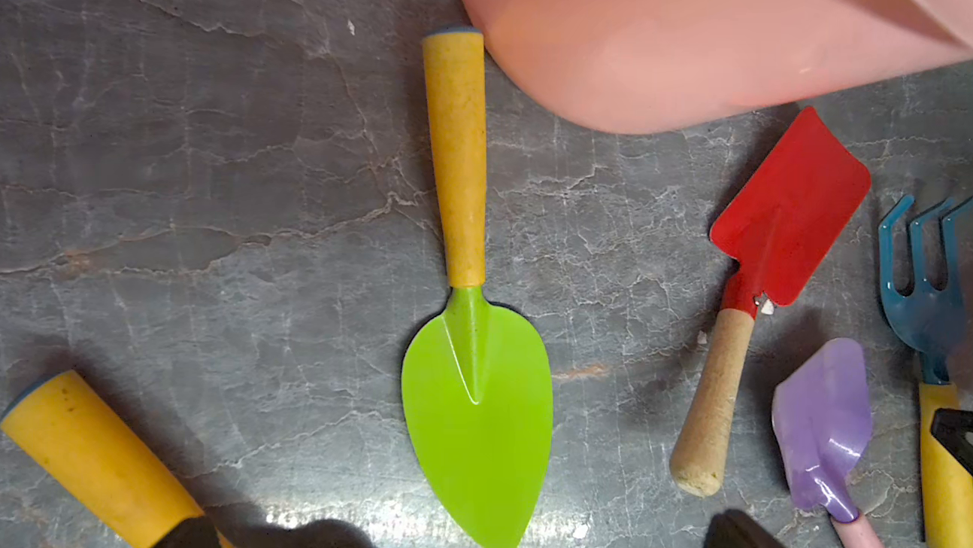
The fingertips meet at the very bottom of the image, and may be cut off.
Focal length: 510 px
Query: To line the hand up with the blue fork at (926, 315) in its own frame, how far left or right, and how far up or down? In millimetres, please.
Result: right by 297 mm; down by 92 mm
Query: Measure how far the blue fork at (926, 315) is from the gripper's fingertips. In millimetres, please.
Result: approx. 374 mm
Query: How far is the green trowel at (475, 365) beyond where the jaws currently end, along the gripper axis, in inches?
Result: approx. 5.0 in
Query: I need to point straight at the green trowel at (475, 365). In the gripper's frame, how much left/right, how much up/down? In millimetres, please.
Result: right by 6 mm; down by 63 mm
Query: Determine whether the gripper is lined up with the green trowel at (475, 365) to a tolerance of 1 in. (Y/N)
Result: N
